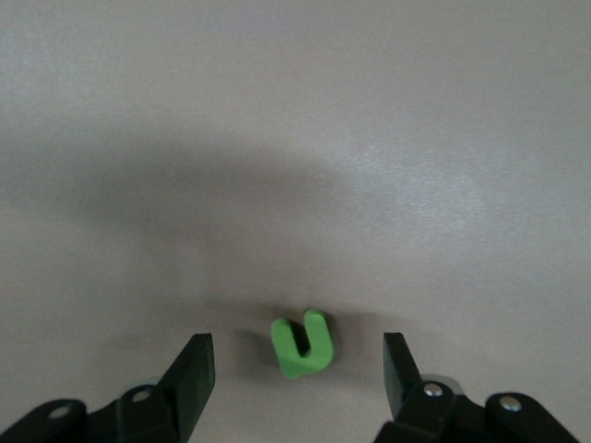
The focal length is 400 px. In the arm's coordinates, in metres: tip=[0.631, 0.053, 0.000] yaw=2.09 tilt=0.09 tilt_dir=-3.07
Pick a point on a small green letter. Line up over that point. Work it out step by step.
Small green letter: at (302, 344)
Spot straight below the gripper: (298, 347)
Gap right in the image ~ 0.002 m
Gap up in the image ~ -0.001 m
Image right, in the arm's axes = (cos(yaw), sin(yaw)) = (cos(2.09), sin(2.09)) = (-0.496, 0.868)
Image up, in the arm's axes = (-sin(yaw), cos(yaw)) = (-0.868, -0.496)
Move = gap right * image right + gap up * image up = 0.002 * (-0.496, 0.868) + (-0.001) * (-0.868, -0.496) = (0.000, 0.002) m
New position = tip + move = (0.631, 0.053) + (0.000, 0.002) = (0.631, 0.055) m
Distance to move = sqrt(0.000**2 + 0.002**2) = 0.002 m
Lined up before moving (within 0.02 m)? 0.002 < 0.02, so yes
